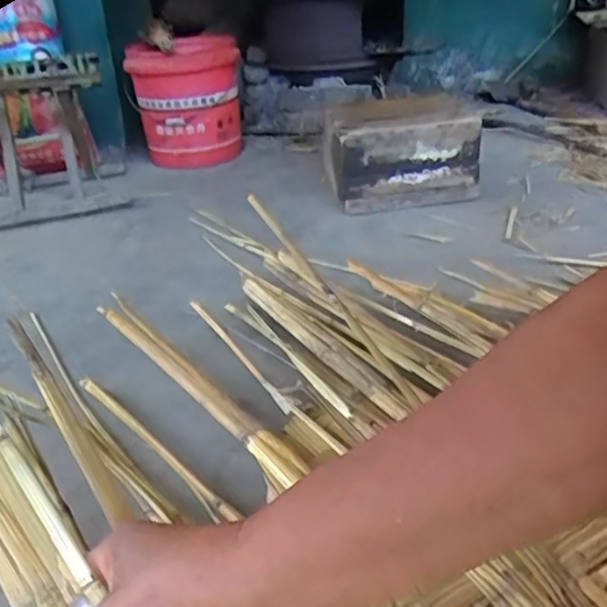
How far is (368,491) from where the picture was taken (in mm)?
254

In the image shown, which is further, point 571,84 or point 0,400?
point 571,84

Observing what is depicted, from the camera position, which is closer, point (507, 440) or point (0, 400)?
point (507, 440)

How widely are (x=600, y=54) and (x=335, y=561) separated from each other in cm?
204.7

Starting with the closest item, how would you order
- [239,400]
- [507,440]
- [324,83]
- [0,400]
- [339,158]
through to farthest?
1. [507,440]
2. [0,400]
3. [239,400]
4. [339,158]
5. [324,83]

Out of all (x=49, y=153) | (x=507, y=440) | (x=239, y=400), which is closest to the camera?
(x=507, y=440)

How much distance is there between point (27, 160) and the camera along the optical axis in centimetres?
146.8

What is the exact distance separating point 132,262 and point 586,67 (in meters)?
1.64

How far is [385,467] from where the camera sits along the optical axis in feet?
0.85

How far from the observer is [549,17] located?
6.853ft

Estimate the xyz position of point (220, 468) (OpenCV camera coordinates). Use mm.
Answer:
(-77, 153, 597)

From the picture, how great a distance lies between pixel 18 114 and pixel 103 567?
1289mm

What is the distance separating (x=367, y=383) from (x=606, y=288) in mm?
392

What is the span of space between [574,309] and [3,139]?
132.3cm

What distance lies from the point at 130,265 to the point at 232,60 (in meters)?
0.73

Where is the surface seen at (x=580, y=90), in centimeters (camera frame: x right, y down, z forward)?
(85.8, -65.9, 200.0)

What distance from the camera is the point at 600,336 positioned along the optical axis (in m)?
0.25

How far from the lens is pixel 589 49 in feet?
6.53

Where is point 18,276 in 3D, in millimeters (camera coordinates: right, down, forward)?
(-471, -44, 1068)

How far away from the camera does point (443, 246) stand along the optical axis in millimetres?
1043

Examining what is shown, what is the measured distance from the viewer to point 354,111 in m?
1.26

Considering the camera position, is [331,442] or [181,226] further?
[181,226]

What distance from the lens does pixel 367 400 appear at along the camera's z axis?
626 millimetres
